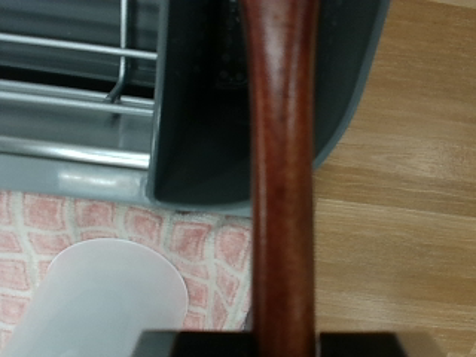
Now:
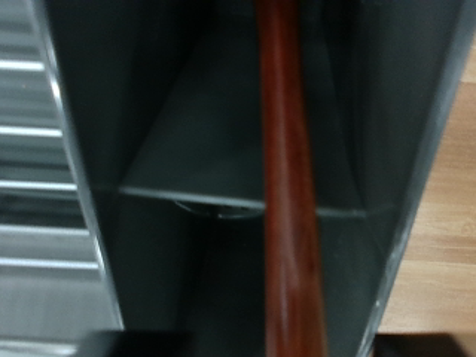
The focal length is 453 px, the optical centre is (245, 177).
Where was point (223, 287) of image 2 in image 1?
[221, 125]
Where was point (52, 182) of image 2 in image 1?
[48, 42]
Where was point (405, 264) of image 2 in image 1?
[377, 210]
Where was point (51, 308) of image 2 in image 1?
[41, 127]
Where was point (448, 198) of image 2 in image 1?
[418, 131]
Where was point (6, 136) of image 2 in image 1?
out of view
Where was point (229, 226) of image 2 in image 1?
[223, 97]
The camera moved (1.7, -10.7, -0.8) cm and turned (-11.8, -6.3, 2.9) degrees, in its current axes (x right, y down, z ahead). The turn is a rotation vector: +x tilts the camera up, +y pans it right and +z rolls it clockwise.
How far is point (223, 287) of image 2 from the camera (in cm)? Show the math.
Same point in image 1: (221, 125)
Lens distortion: small
Corrected for the turn = (221, 125) rotated by (11.8, 6.3, -2.9) degrees = (266, 27)
Disparity in y = 27 - 287 = -260 px
Pixels from centre = 27 - 177 = -150 px
Depth = (focal length * move down - pixels from centre * move ahead) / disparity = (453 * (-10.7) - (-150) * (-0.8)) / (-260) = (-4847.1 - 120) / (-260) = -4967.1 / (-260) = 19.1 cm
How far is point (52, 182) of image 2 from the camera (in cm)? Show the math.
Same point in image 1: (48, 42)
Lens distortion: small
Corrected for the turn = (48, 42) rotated by (11.8, 6.3, -2.9) degrees = (82, -49)
Disparity in y = -49 - 182 = -231 px
Pixels from centre = -49 - 177 = -226 px
Depth = (focal length * move down - pixels from centre * move ahead) / disparity = (453 * (-10.7) - (-226) * (-0.8)) / (-231) = (-4847.1 - 180.8) / (-231) = -5027.9 / (-231) = 21.8 cm
